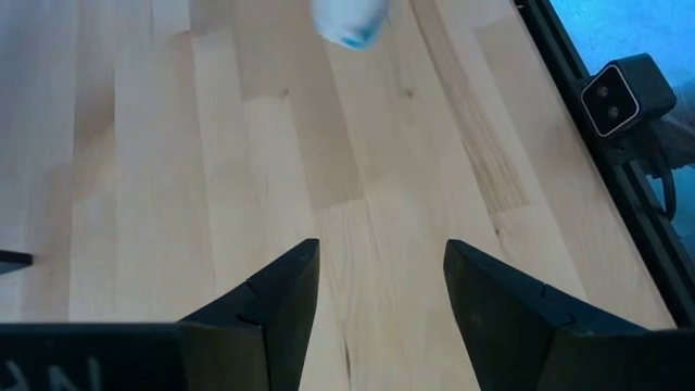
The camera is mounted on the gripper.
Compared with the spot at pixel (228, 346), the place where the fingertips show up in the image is higher.
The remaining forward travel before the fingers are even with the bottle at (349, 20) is 14.8 centimetres.
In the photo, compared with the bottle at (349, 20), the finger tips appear lower.
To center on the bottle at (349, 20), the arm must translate left.
